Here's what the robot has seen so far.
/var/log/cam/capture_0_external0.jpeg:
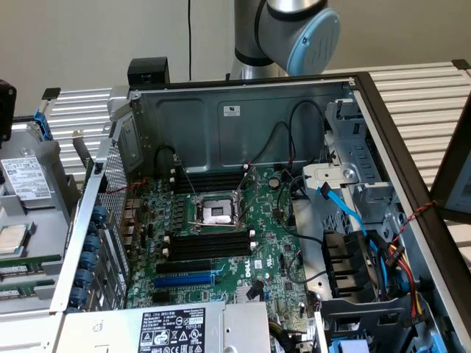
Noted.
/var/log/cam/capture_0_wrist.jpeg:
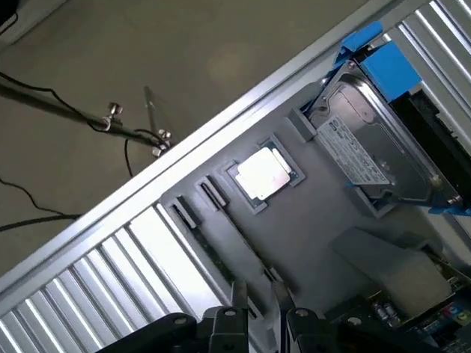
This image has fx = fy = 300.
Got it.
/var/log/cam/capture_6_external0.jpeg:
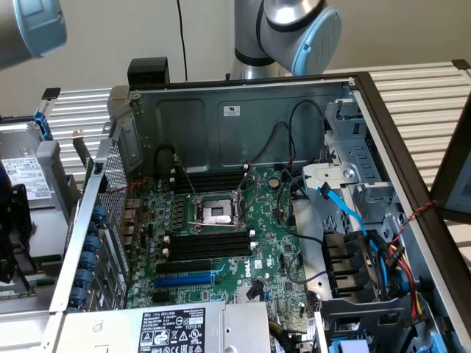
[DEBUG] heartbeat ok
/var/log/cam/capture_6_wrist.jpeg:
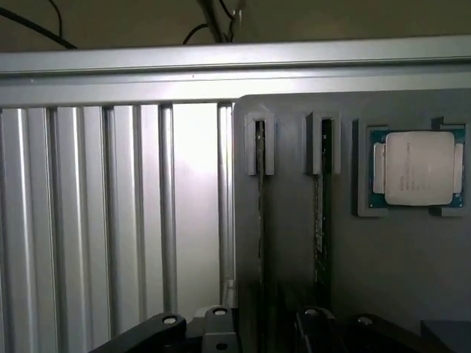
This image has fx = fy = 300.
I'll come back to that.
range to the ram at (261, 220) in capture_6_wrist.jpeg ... 179 mm
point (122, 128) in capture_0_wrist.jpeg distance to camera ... 565 mm
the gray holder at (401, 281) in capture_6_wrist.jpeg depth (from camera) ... 181 mm
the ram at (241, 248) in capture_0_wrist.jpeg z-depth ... 300 mm
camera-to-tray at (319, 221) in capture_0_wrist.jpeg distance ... 297 mm
